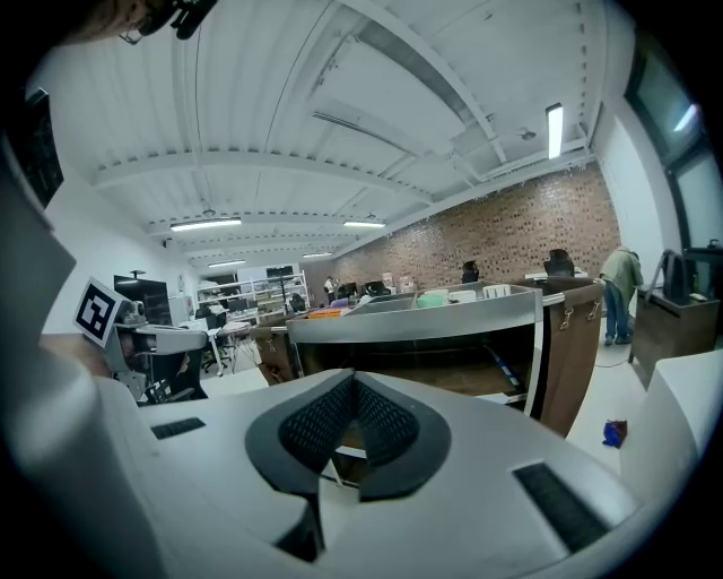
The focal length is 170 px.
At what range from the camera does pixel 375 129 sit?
1.371 metres

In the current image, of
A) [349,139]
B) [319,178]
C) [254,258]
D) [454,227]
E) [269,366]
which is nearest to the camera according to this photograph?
[269,366]

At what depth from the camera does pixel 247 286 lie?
383.9 centimetres

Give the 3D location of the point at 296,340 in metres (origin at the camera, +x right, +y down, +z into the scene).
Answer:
(-0.220, 0.184, 0.554)

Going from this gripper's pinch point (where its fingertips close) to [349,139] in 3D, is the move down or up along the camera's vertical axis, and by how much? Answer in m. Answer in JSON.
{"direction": "up", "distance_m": 1.827}

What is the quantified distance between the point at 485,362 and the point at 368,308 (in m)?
0.537

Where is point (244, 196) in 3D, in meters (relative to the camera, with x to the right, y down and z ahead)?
(-1.877, -1.486, 2.262)

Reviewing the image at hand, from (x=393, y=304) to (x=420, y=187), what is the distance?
3.405 metres

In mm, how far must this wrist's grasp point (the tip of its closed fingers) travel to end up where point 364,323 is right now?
360

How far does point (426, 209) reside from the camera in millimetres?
3610

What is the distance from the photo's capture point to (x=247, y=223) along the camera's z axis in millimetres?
2850

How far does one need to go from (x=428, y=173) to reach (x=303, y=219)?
8.730 ft

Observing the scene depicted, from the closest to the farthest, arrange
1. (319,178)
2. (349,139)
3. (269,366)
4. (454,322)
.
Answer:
(454,322) < (269,366) < (349,139) < (319,178)

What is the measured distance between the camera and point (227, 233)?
10.023 ft

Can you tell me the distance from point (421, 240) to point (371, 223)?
1290 mm

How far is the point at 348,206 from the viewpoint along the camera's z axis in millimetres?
3483

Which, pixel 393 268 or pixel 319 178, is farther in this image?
pixel 393 268

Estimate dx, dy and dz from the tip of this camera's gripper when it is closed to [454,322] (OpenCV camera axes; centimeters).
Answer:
(23.8, 3.3, 27.5)

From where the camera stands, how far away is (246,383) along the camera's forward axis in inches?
75.81

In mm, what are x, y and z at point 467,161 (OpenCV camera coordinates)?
(1660, -1967, 2030)

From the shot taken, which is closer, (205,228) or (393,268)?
(205,228)

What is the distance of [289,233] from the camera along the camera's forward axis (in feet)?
12.704

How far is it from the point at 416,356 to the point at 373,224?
11.469ft

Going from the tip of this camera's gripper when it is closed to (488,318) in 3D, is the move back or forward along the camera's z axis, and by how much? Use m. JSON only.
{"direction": "forward", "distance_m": 0.245}

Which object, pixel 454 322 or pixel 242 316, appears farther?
pixel 242 316

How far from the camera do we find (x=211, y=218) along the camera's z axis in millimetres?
2198

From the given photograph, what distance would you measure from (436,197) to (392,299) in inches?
146.14
